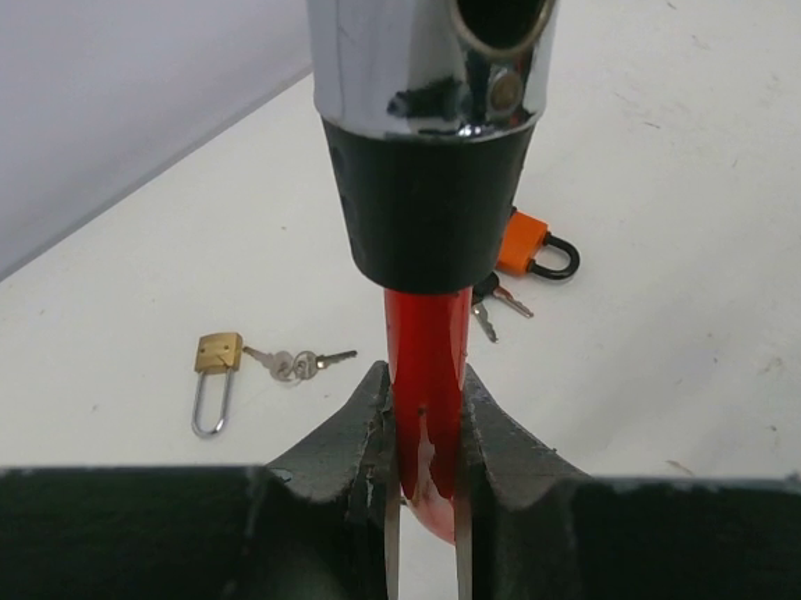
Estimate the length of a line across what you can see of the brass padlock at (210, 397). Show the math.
True size ≈ 7.2 cm
Edge pixels: (204, 438), (222, 334)
Size in pixels = √((222 − 204)² + (438 − 334)²) = 106 px
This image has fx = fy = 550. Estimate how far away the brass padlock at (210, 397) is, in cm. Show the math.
Depth = focal length × true size / size in pixels = 550 × 7.2 / 106 = 37.4 cm
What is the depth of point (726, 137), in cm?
40.6
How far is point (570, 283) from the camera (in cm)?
36.9
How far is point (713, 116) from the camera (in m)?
0.417
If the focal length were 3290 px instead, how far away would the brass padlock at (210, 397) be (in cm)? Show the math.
Depth = focal length × true size / size in pixels = 3290 × 7.2 / 106 = 223.5 cm
